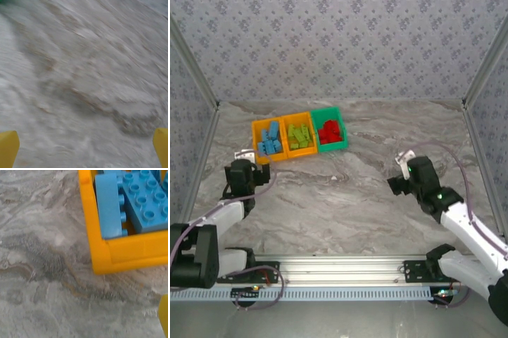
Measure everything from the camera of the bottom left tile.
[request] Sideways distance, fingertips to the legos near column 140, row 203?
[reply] 6.7 centimeters to the right
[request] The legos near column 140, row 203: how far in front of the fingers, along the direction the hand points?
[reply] 9.2 centimeters
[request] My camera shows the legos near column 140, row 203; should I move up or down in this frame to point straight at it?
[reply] up
